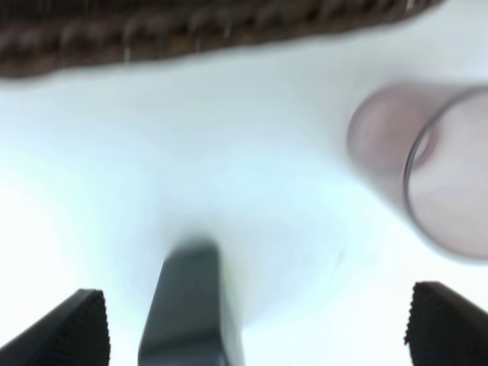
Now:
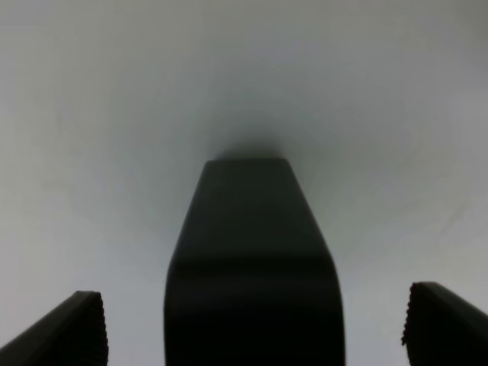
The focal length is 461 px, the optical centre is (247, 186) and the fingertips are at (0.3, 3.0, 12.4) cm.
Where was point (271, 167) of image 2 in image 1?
[204, 259]
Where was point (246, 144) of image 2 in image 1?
[190, 236]
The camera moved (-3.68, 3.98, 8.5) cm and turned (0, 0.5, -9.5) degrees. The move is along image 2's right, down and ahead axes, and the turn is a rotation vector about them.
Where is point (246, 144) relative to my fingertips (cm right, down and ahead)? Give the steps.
Same point in image 1: (190, 236)
Lens distortion: small
Without the rotation = (190, 236) rotated by (0, -0.5, 9.5) degrees = (178, 226)
Disparity in y = 226 − 144 = 82 px
Pixels from centre = 226 − 186 = 40 px
Depth = (focal length × move down − pixels from centre × move ahead) / disparity = (461 × 3.98 − 40 × 8.5) / 82 = (1834.78 − 340) / 82 = 1494.78 / 82 = 18.2 cm
Right of the camera = (x − centre x) × depth / focal length = (246 − 247) × 18.2 / 461 = 0.0 cm
Down from the camera = (y − centre y) × depth / focal length = (144 − 186) × 18.2 / 461 = -1.7 cm
From the fingertips = (right, down, depth) − fingertips = (0.0, -1.7, 18.2) − (0.3, 3.0, 12.4) = (-0.3, -4.7, 5.8) cm
Between the fingers? no
